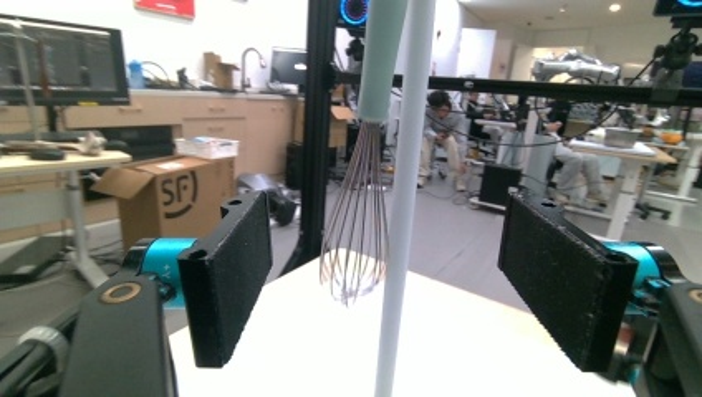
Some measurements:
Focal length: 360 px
Depth difference? pixel (x=255, y=181) vs. pixel (x=45, y=86).
1. 0.9 feet 2. 1.9 feet 3. 3.9 feet 4. 0.5 feet
-> 3. 3.9 feet
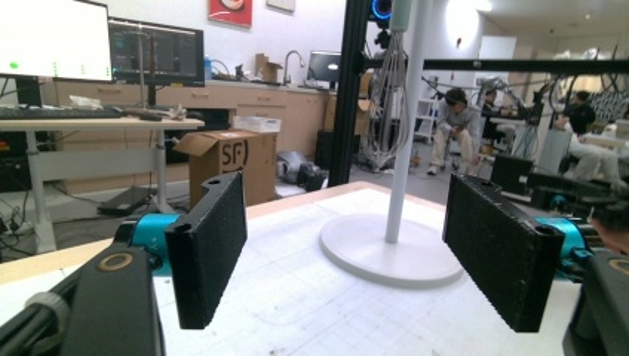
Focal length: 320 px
Depth difference? pixel (x=269, y=49) vs. pixel (x=439, y=63).
1. 15.0 feet 2. 7.7 feet
-> 2. 7.7 feet
